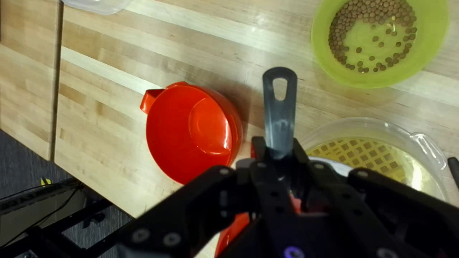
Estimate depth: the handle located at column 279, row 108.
143 mm

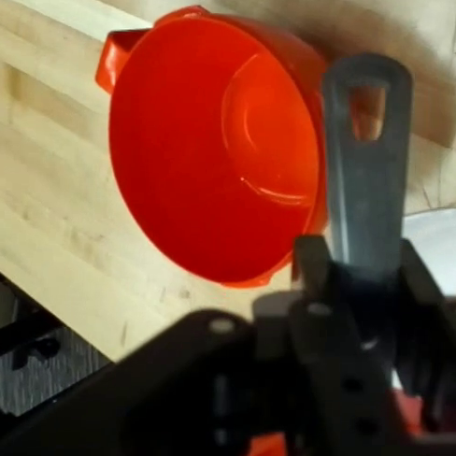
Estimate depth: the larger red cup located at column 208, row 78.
402 mm

